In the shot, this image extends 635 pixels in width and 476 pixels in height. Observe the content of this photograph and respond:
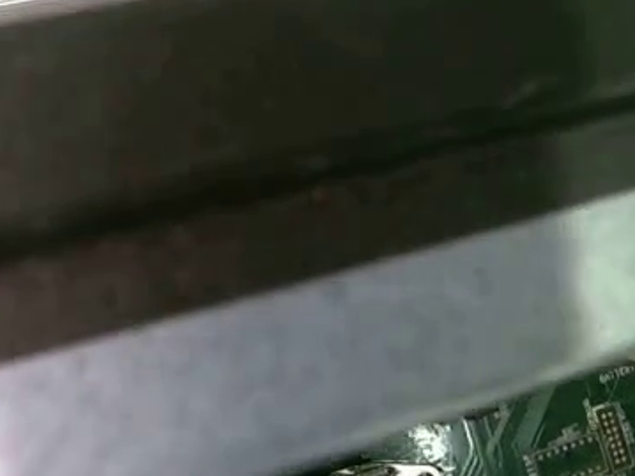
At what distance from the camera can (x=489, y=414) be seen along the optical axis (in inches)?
7.47

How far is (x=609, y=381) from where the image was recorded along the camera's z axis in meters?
0.201

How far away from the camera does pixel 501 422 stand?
19.1cm

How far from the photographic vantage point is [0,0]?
18.8cm

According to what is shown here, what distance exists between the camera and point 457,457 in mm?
187

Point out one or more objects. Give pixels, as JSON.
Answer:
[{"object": "case", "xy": [246, 112]}]
